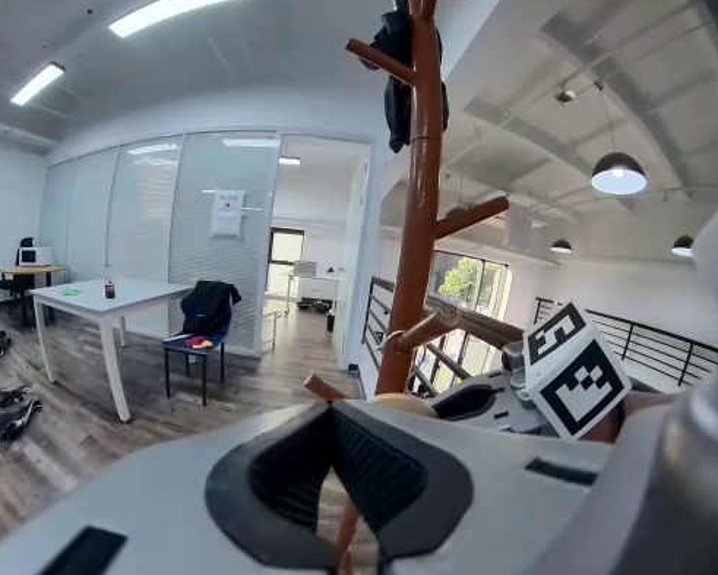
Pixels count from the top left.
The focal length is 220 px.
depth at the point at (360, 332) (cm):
227
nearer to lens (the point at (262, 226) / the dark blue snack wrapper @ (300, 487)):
No dark blue snack wrapper in view
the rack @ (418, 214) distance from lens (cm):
21
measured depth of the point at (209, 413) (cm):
117
